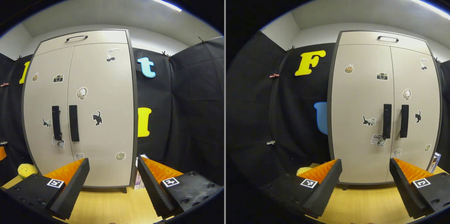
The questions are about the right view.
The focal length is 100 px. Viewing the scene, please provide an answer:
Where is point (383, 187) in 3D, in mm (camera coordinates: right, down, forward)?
(257, 589, 440)

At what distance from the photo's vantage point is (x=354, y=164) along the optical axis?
16.02 inches

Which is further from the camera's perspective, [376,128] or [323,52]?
[323,52]

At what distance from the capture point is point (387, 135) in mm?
329

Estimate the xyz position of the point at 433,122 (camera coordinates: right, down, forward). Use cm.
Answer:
(42.9, 5.7, 29.7)

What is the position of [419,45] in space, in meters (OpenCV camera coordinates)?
(0.406, -0.449, 0.291)

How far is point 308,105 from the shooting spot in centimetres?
85.4

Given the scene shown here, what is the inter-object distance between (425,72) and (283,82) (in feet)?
3.687

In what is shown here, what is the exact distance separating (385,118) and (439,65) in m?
1.296

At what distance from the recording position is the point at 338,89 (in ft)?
1.316

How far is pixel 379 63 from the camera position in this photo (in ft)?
1.177

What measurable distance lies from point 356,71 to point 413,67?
0.269m

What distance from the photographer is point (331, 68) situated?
407 millimetres

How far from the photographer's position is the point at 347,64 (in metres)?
0.391

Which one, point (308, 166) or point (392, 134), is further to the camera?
point (308, 166)

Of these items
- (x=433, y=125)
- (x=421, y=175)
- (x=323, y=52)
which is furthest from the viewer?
(x=323, y=52)

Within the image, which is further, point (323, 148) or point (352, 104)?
point (323, 148)

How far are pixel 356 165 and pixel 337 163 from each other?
0.341 metres

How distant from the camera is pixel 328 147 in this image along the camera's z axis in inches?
33.63

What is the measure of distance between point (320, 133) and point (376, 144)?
57.7 centimetres

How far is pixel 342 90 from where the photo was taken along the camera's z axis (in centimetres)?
39.7

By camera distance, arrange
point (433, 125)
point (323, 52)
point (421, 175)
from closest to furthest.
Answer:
point (421, 175)
point (433, 125)
point (323, 52)

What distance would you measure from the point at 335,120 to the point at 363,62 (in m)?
0.309
